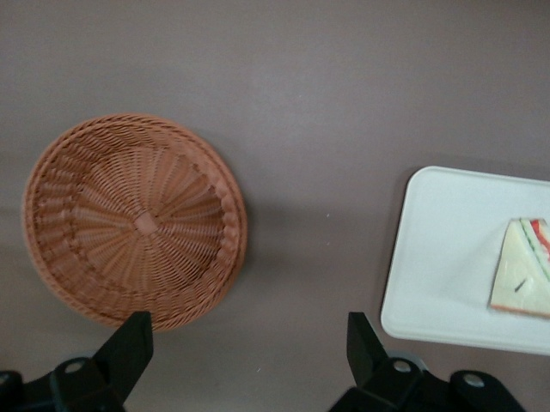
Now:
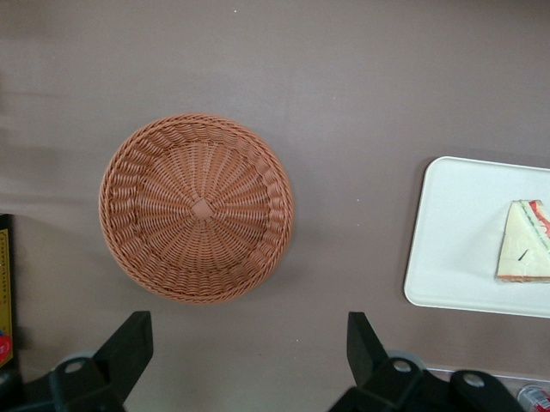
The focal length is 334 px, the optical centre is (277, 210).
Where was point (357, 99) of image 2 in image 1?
[328, 97]
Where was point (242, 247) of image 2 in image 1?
[193, 267]
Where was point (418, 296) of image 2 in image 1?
[397, 326]
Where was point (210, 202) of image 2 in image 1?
[156, 216]
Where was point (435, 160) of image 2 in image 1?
[419, 171]
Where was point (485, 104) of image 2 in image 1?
[480, 105]
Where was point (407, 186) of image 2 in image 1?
[386, 200]
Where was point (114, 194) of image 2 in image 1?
[42, 205]
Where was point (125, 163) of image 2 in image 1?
[52, 170]
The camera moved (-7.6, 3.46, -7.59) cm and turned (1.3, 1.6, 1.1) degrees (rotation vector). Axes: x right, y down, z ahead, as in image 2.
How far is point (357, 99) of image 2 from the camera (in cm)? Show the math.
Match in image 1: (328, 97)
Lens distortion: small
Without the rotation = (328, 97) rotated by (-1.3, -1.6, -1.1) degrees = (316, 105)
Disparity in x = 316 - 357 = -41 px
Pixels from centre = 316 - 277 = 39 px
Depth = (focal length * move right - pixels from centre * move ahead) / disparity = (334 * (-7.6) - 39 * (-7.59)) / (-41) = (-2538.4 - (-296.01)) / (-41) = -2242.39 / (-41) = 54.7 cm
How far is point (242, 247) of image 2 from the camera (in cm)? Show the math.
Match in image 1: (193, 267)
Lens distortion: small
Without the rotation = (193, 267) rotated by (-1.3, -1.6, -1.1) degrees = (184, 277)
Disparity in x = 184 - 242 = -58 px
Pixels from centre = 184 - 277 = -93 px
Depth = (focal length * move right - pixels from centre * move ahead) / disparity = (334 * (-7.6) - (-93) * (-7.59)) / (-58) = (-2538.4 - 705.87) / (-58) = -3244.27 / (-58) = 55.9 cm
